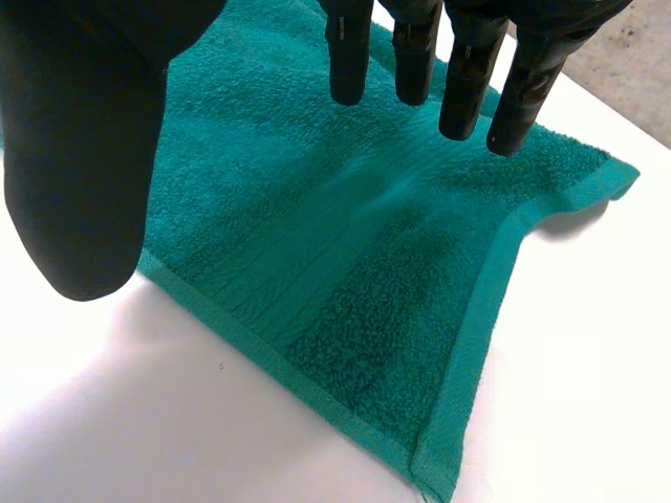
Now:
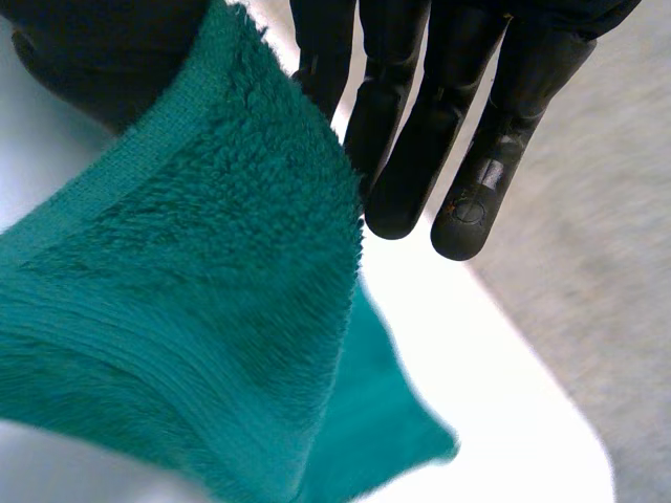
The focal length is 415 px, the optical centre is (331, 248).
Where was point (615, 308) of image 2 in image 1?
out of view
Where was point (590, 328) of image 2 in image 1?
out of view
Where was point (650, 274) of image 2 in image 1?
out of view
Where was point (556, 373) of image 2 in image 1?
out of view
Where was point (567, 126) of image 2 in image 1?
out of view
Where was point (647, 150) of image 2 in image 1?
out of view
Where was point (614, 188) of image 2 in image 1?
out of view
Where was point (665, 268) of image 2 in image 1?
out of view
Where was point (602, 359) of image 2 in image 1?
out of view
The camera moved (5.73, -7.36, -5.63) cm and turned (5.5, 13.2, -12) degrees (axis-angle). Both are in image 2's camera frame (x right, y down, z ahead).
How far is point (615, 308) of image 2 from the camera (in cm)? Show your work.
In image 1: out of view, so can't triangulate
Depth by eye ~ 60.5 cm
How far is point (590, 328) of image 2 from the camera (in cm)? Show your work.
In image 1: out of view, so can't triangulate
Depth by eye ~ 62.8 cm
